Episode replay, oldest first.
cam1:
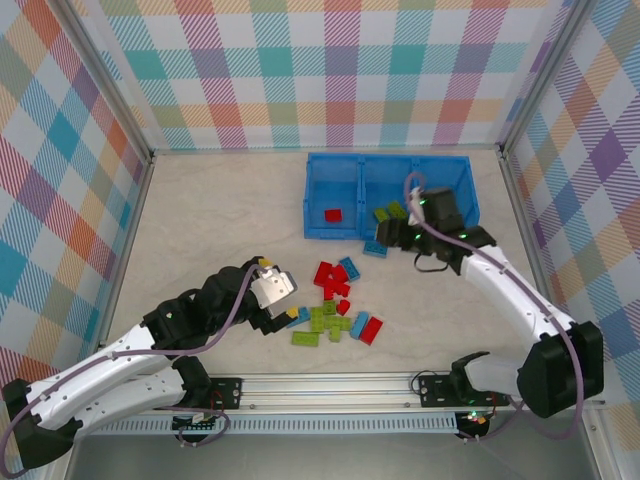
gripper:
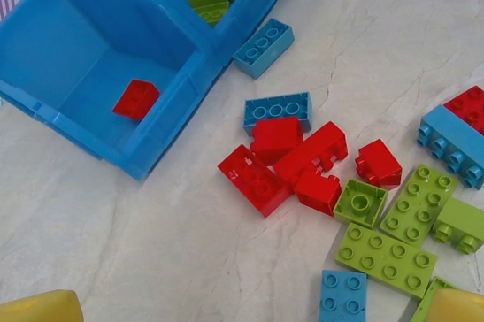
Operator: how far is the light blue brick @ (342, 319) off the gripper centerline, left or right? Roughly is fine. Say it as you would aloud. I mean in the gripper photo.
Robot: right: sixty-two millimetres
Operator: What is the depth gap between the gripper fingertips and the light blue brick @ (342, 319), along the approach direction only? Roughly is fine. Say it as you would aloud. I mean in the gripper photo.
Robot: one hundred three millimetres
